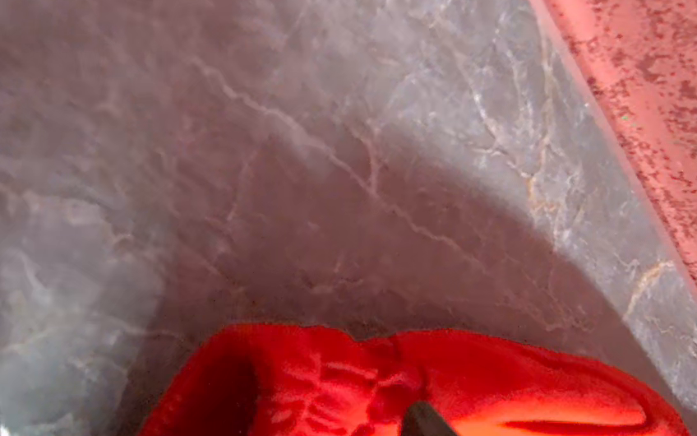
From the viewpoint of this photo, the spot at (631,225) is 29.8 cm away.
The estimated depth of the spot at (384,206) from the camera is 17.8 cm.
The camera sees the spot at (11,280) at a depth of 10.2 cm.
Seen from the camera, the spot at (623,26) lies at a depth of 25.5 cm.
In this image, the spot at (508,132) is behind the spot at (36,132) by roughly 11.9 cm.
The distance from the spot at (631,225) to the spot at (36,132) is 27.1 cm.
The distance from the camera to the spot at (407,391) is 14.9 cm.
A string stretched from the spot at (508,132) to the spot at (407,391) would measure 10.7 cm.
